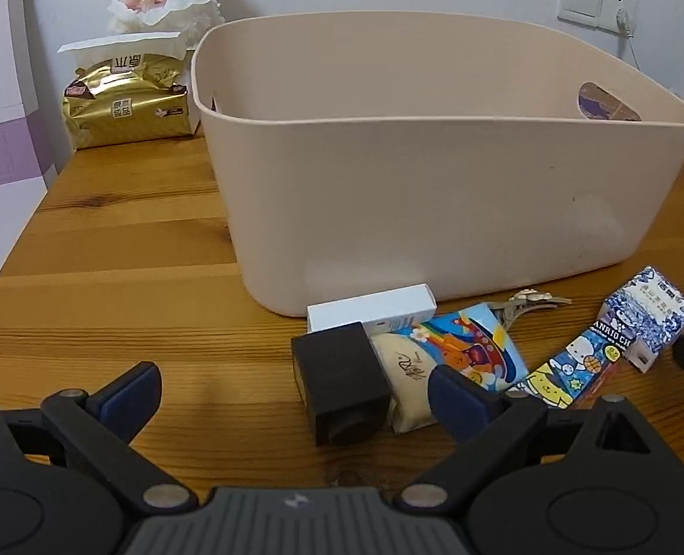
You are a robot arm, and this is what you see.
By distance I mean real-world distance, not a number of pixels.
> What is the Euclidean distance between the point at (23, 234) and the point at (29, 310)?
0.093 m
> camera to the point at (536, 120) distance pls
0.148 m
> Give me the range from the camera to the point at (182, 257).
0.263 m
> Could you tell me how far apart the point at (454, 485) and the point at (39, 388) really are?
0.218 m
> From the camera's point of view, is the point at (23, 234) more than 0.2 m away? True or false?
true
> how far away is the point at (39, 388) from the camera in this shot
0.188 m
> Is it the case that the point at (29, 310) is closer to the camera than the point at (28, 100)? True or false?
true
